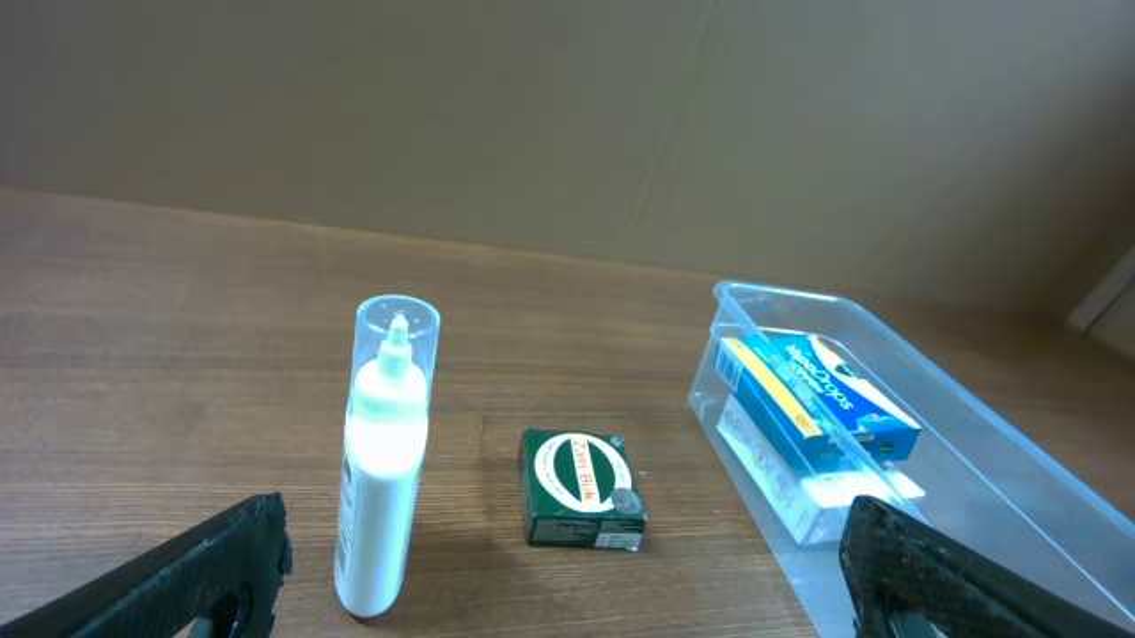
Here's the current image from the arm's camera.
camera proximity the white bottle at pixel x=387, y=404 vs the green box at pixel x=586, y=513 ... the white bottle
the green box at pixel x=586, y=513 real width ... 63 millimeters
